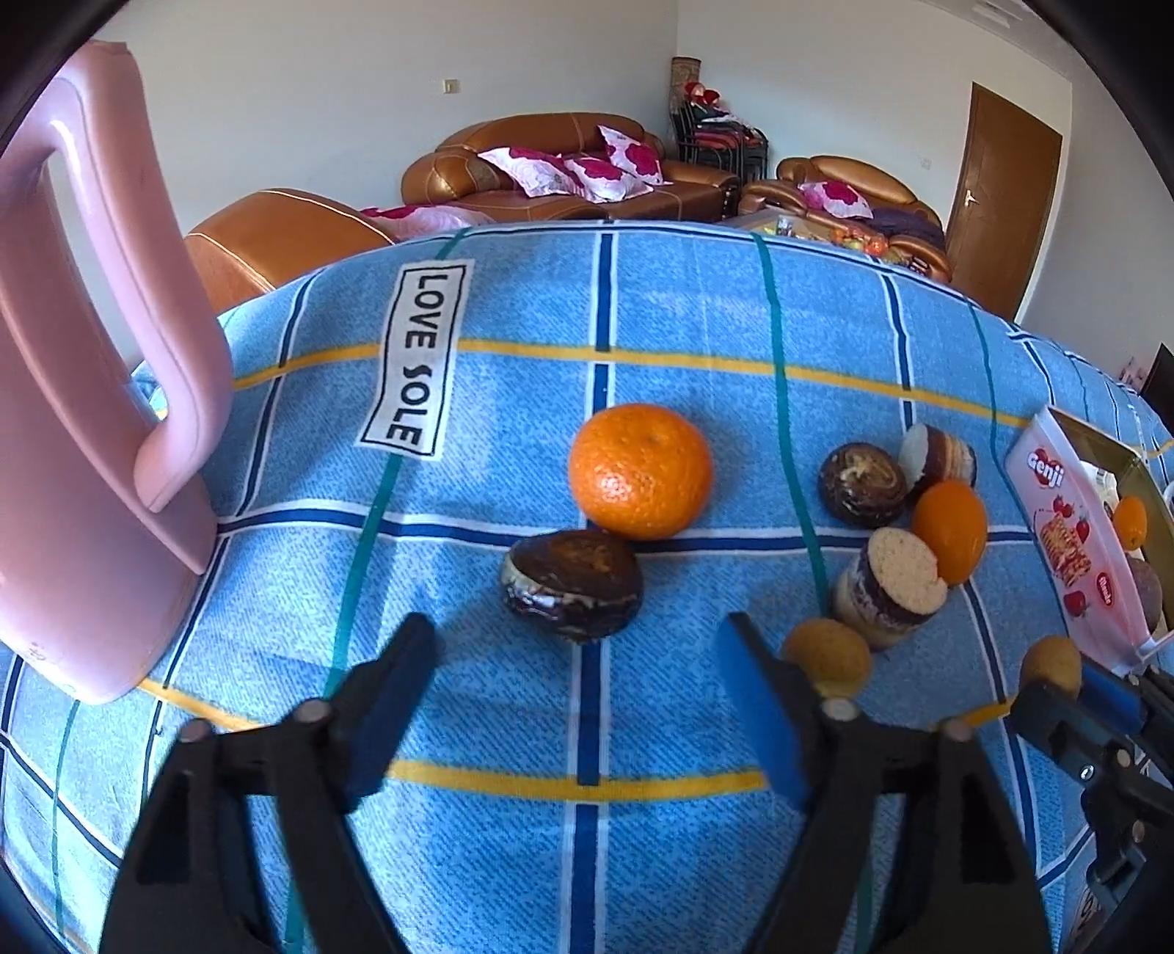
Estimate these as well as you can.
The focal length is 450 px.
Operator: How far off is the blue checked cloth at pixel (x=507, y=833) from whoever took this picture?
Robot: 3.5 inches.
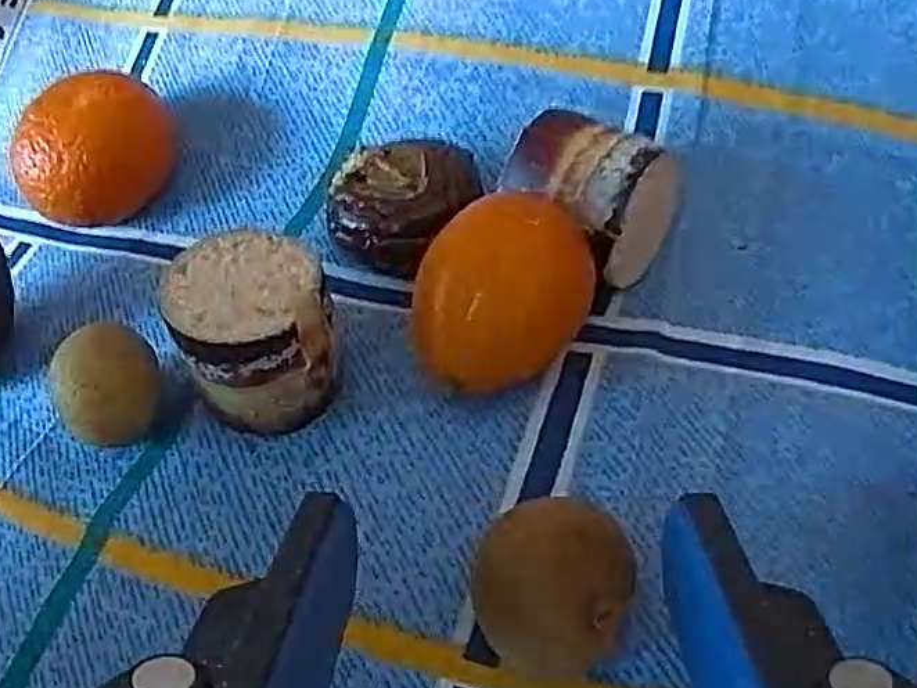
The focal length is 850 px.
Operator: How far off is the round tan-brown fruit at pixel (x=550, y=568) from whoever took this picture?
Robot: 4.7 inches.
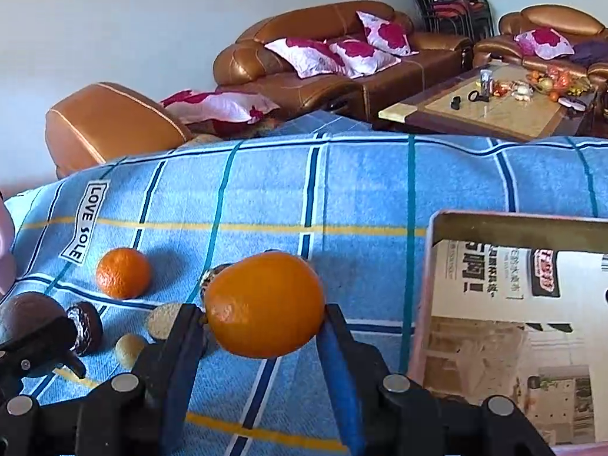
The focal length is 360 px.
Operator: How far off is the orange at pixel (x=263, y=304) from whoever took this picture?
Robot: 4.0 inches.
